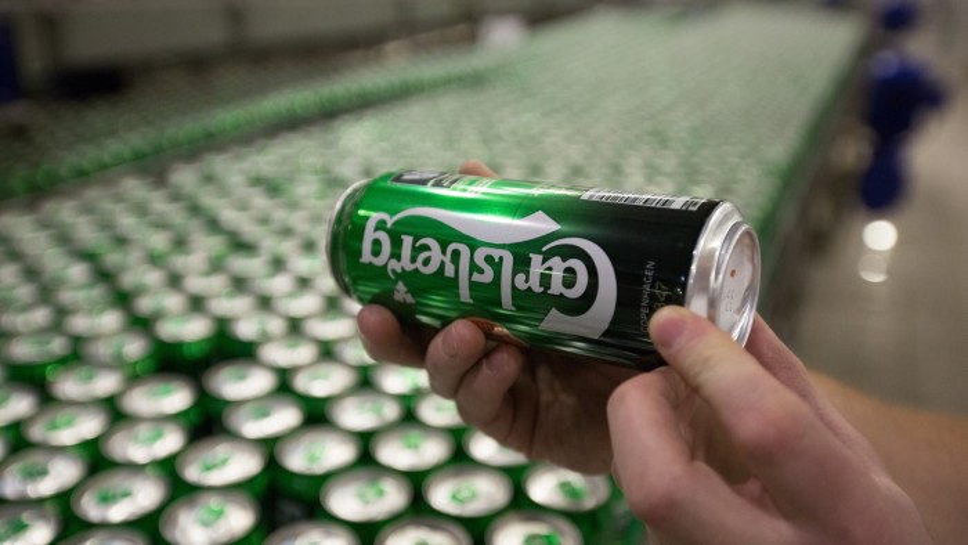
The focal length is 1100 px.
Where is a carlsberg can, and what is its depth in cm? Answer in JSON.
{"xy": [544, 259], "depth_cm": 46.0}
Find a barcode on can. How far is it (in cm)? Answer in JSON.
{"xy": [643, 199], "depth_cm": 45.6}
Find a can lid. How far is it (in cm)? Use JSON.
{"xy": [726, 273], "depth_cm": 43.4}
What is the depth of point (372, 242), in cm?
50.6
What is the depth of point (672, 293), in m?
0.433
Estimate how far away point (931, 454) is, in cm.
62.0
